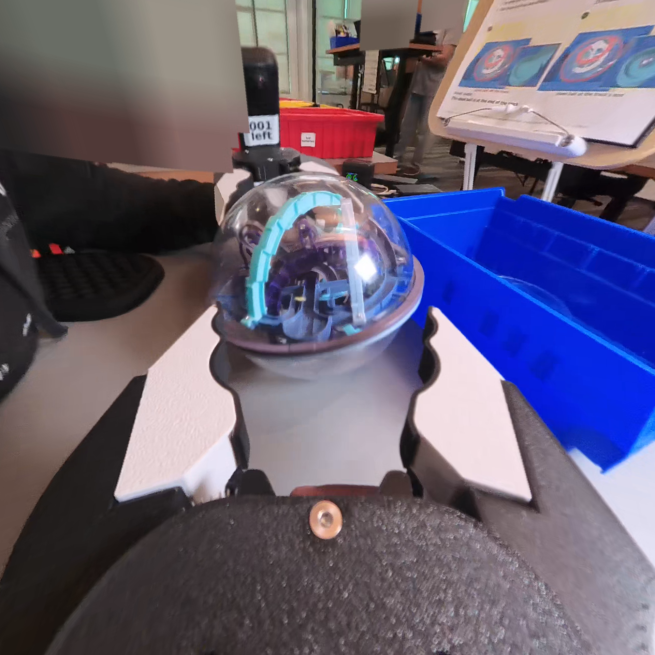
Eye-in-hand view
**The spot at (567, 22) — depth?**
It's 0.33m away.

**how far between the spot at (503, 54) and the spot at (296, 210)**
Looks like 0.48m.

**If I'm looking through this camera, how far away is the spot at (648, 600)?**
Depth: 0.14m.

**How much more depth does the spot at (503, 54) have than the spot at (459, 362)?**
Estimated 0.29m.

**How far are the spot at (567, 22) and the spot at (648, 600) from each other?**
The distance is about 0.56m.

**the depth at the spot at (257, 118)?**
Around 0.29m.

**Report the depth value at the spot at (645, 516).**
The camera is 0.18m from the spot at (645, 516).

